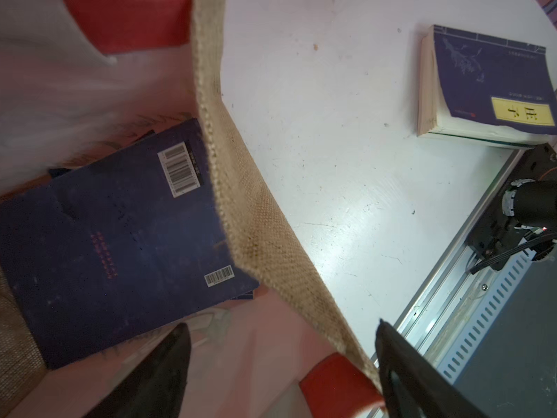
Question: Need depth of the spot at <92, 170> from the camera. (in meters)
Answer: 0.192 meters

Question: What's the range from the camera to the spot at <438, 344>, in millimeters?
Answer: 347 millimeters

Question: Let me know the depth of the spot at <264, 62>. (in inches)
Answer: 11.5 inches

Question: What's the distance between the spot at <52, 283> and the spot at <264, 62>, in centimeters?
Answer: 30.4 centimeters

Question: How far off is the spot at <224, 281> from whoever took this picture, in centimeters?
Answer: 19.7 centimeters

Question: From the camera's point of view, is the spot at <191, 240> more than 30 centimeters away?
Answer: Nope

